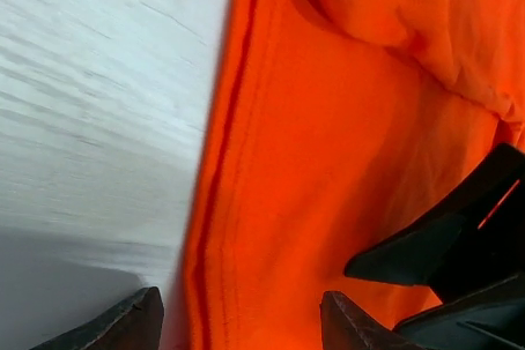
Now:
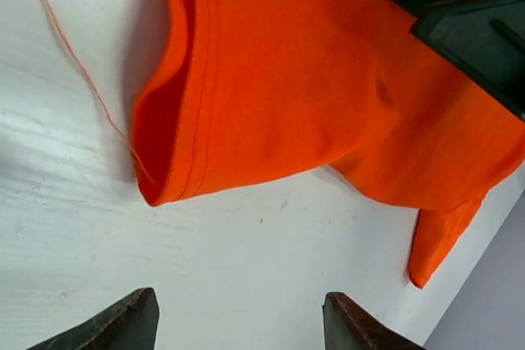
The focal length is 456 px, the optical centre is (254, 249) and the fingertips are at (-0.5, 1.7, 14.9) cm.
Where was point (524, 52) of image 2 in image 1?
[485, 335]
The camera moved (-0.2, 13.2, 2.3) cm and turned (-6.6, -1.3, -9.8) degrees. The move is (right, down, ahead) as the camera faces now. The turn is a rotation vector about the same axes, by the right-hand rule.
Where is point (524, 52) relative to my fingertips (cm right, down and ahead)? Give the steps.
Match in image 1: (485, 335)
Lens distortion: small
Corrected for the turn = (485, 335) rotated by (6.6, 1.3, 9.8) degrees = (480, 321)
Parallax in y = 321 - 52 = 269 px
Pixels from centre = 321 - 249 = 72 px
Depth = (focal length * move down - pixels from centre * move ahead) / parallax = (456 * 13.2 - 72 * 2.3) / 269 = (6019.2 - 165.6) / 269 = 5853.6 / 269 = 21.8 cm
Right of the camera: about 13.1 cm
Down from the camera: about -9.5 cm
Offset = (right, down, depth) - fingertips = (13.1, -9.5, 21.8) - (-0.5, 1.7, 14.9) = (13.6, -11.2, 6.9) cm
Between the fingers? no
